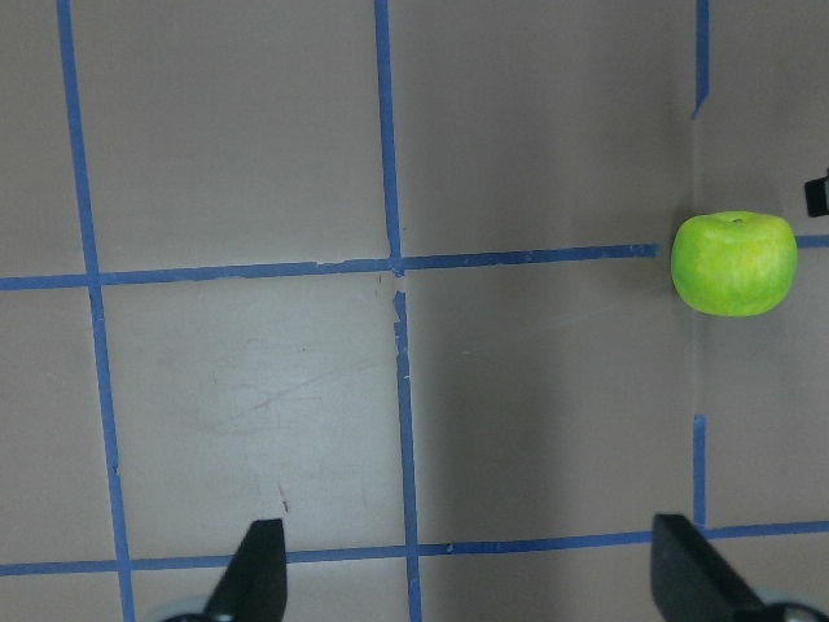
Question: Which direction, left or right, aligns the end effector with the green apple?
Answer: Right

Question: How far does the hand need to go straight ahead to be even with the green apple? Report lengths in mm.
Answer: 254 millimetres

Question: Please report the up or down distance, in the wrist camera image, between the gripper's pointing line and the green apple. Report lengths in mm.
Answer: Up by 66 millimetres

